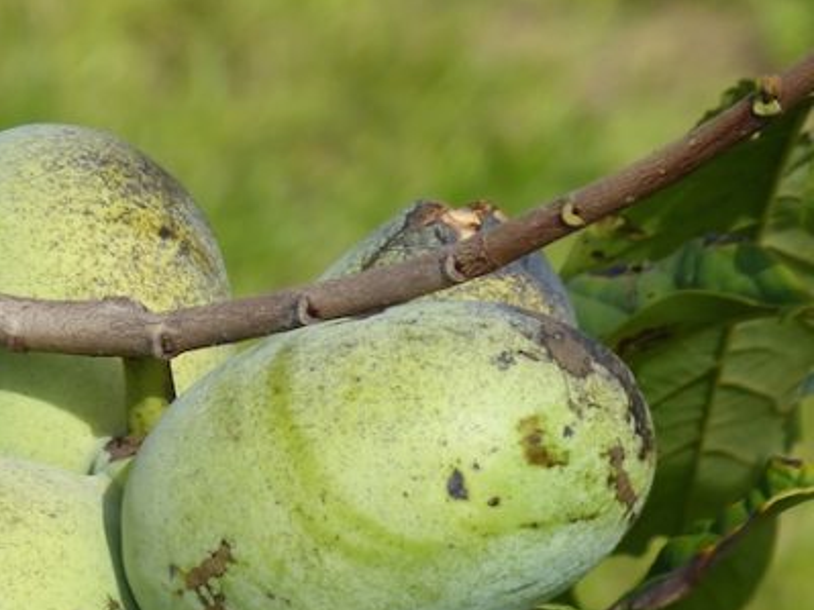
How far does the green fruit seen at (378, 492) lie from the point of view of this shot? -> About 61 centimetres from the camera.
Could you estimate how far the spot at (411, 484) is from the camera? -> 61 centimetres, roughly.
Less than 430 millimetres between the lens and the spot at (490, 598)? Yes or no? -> no
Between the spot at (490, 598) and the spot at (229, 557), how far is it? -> It's about 4 centimetres.
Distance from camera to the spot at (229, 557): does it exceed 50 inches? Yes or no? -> no
